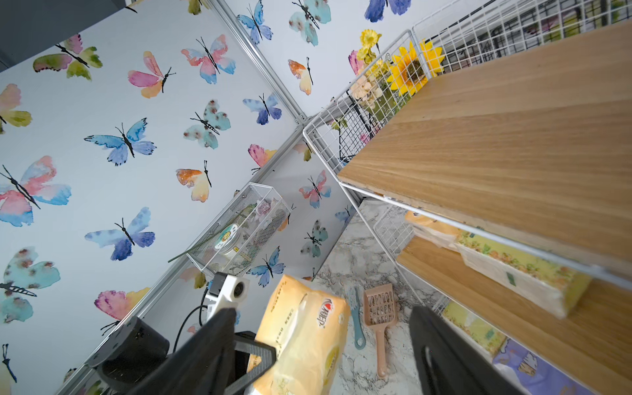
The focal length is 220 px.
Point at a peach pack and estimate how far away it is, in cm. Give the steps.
Location: (304, 341)
Edges: (257, 330), (340, 358)
Span in pixels = sqrt((340 - 257)**2 + (358 - 330)**2) = 88 px
True span ~ 10.3 cm
Depth = focal length * true span / span in pixels = 220 * 10.3 / 88 = 25.8 cm
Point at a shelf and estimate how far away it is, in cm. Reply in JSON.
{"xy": [495, 136], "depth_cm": 15.9}
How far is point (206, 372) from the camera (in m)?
0.077
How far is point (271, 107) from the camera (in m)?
0.800
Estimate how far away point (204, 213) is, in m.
0.692
